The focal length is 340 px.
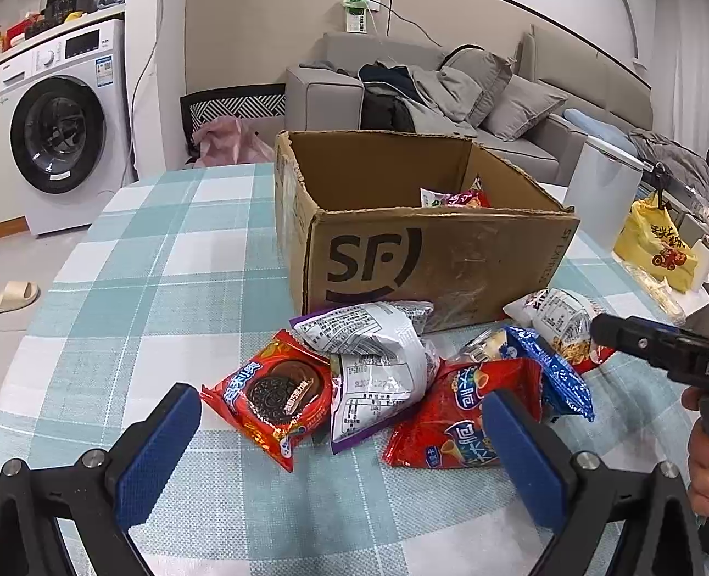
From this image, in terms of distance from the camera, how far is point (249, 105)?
1788mm

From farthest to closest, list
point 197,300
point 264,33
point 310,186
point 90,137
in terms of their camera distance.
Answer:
point 264,33 > point 90,137 > point 310,186 > point 197,300

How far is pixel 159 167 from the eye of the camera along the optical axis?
1.38m

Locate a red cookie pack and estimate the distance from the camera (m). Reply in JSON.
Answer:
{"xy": [274, 396], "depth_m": 0.203}

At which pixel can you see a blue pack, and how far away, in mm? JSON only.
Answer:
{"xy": [548, 368], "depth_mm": 179}

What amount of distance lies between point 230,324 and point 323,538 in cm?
19.6

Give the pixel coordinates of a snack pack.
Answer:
(455, 199)

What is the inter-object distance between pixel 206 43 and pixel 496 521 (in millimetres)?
2279

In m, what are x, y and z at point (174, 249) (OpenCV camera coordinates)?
(-0.217, -0.047, 0.365)

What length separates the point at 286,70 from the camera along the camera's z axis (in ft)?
5.35

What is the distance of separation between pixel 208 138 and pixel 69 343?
189.2cm

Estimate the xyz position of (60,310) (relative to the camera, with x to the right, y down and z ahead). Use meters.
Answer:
(-0.320, 0.024, 0.263)

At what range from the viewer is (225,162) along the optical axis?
68.09 inches

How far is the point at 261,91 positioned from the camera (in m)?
1.76

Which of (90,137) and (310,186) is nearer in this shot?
(310,186)

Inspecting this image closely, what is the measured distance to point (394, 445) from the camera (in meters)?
0.21

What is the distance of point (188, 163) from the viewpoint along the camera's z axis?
5.709ft

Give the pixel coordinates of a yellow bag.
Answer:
(658,253)

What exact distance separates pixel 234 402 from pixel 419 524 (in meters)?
0.14

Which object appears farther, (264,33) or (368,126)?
(264,33)

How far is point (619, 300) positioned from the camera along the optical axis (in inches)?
15.23

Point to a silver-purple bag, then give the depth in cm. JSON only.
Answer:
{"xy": [378, 357], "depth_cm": 21.2}

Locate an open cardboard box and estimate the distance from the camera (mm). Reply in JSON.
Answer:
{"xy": [433, 264], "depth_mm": 243}
